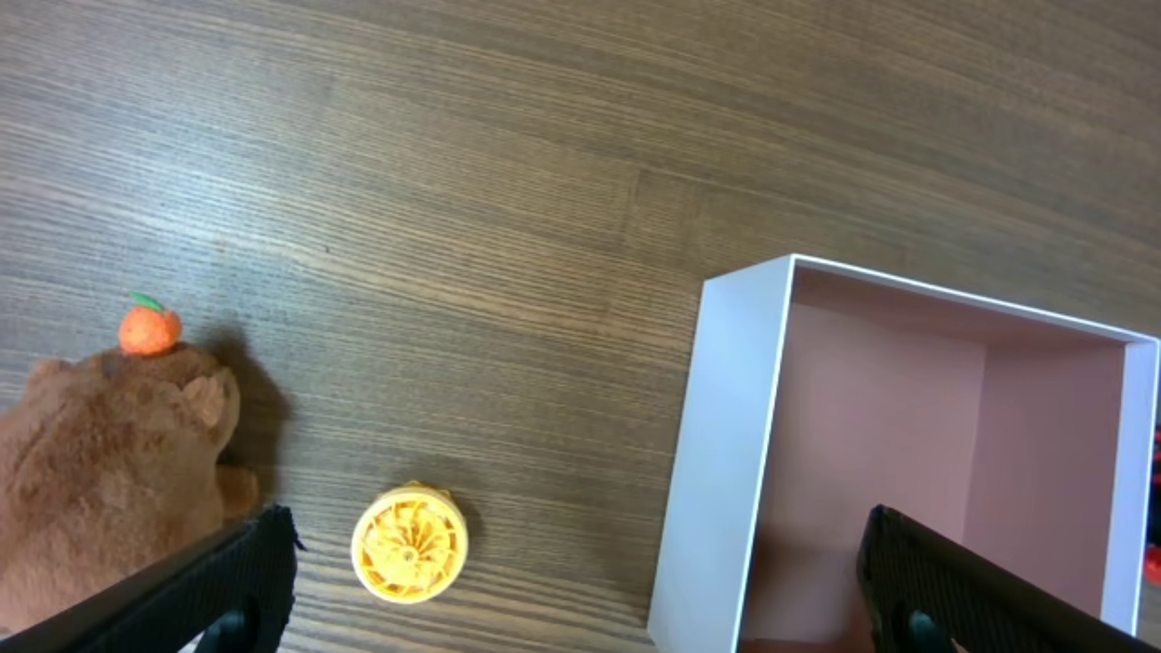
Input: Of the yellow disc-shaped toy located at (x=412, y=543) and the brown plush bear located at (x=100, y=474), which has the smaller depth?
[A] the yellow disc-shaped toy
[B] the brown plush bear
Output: [B] the brown plush bear
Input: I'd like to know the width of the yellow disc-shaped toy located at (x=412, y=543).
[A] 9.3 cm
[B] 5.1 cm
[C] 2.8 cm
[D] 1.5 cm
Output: [B] 5.1 cm
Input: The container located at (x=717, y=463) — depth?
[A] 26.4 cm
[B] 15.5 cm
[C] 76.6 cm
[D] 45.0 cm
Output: [A] 26.4 cm
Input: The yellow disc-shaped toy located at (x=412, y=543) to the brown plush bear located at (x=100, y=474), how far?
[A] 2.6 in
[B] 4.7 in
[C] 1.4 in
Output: [B] 4.7 in
